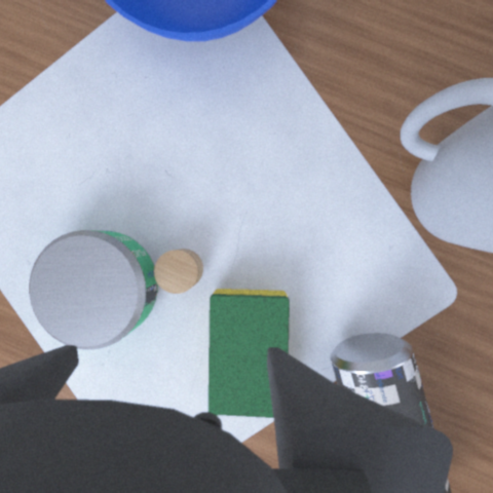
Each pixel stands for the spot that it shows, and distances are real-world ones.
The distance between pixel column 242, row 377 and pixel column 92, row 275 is 12.6 cm.
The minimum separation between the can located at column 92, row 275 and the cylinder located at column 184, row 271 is 0.5 cm.
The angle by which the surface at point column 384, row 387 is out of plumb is 83°.
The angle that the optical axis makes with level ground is 87°.
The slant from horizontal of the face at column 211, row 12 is 3°.
